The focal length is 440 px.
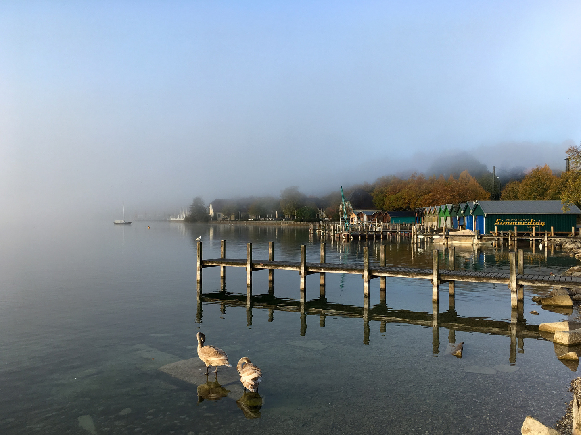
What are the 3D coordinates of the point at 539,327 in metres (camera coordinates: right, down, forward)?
(10.53, 4.67, 18.58)

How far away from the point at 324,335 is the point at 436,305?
6351 millimetres

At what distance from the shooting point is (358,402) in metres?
12.1

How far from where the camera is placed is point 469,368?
47.5 ft

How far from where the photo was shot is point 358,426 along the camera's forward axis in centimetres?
1080

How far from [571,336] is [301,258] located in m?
12.6

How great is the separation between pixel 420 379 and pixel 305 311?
10.1 metres

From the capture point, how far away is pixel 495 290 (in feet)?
94.0

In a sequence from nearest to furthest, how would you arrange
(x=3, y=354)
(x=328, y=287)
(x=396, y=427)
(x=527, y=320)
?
1. (x=396, y=427)
2. (x=3, y=354)
3. (x=527, y=320)
4. (x=328, y=287)

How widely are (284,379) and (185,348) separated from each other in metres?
5.03

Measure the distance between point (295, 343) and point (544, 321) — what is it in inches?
464

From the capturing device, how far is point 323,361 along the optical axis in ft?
50.2

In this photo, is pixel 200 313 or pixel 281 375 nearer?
pixel 281 375

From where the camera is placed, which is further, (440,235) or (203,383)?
(440,235)

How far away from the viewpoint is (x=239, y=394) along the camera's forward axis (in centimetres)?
1252

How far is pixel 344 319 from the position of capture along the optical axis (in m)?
21.6

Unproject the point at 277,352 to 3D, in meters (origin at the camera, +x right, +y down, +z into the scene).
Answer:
(-0.49, 5.01, 16.23)

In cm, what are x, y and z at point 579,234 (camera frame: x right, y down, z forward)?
(4041, 239, 6125)

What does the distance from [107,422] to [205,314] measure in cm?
1146

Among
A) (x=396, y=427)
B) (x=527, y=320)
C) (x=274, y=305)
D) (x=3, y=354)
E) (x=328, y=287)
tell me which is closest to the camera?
(x=396, y=427)

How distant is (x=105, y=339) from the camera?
1827cm

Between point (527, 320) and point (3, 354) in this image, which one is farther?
point (527, 320)

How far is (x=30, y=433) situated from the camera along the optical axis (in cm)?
1061
